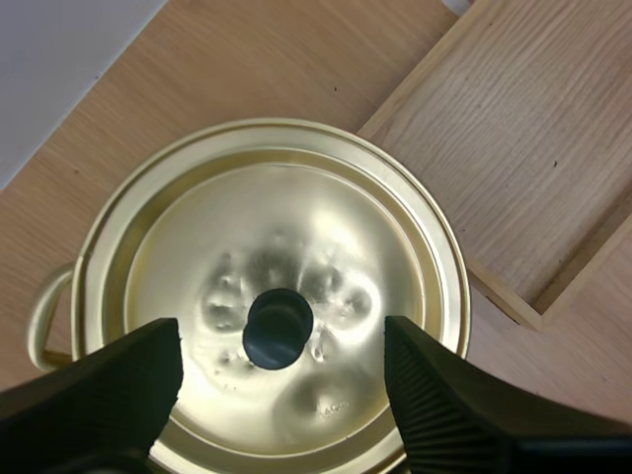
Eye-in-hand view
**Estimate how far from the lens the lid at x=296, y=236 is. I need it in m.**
0.156 m

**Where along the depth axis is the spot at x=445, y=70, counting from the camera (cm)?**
23.8 cm

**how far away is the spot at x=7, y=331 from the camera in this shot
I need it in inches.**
9.5 in

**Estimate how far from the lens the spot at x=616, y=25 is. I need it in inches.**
9.5 in

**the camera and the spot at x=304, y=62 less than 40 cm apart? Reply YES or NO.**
YES

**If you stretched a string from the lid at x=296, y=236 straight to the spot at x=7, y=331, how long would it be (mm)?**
216 mm

